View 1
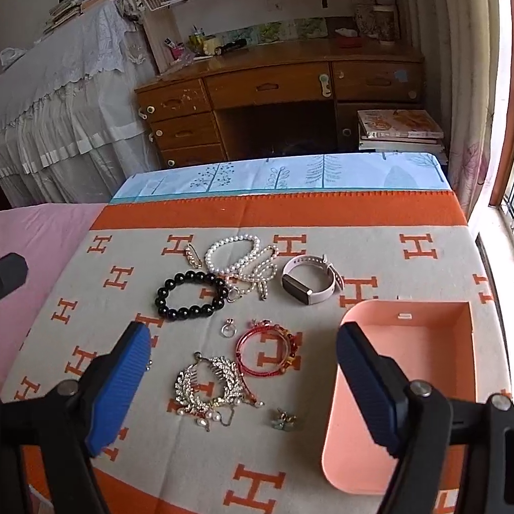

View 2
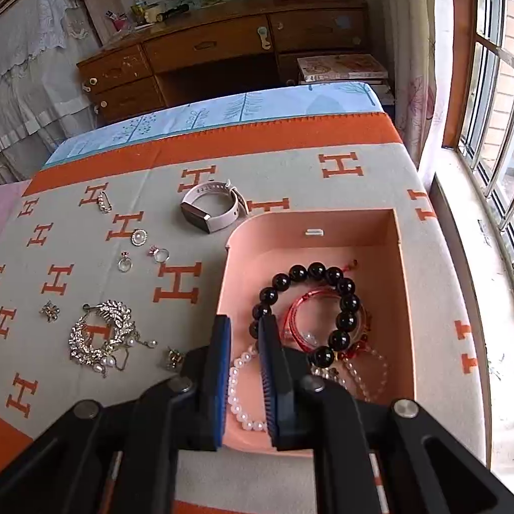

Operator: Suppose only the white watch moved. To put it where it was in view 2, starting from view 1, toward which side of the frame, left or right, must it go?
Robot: left
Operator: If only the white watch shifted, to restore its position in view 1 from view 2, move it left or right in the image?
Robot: right
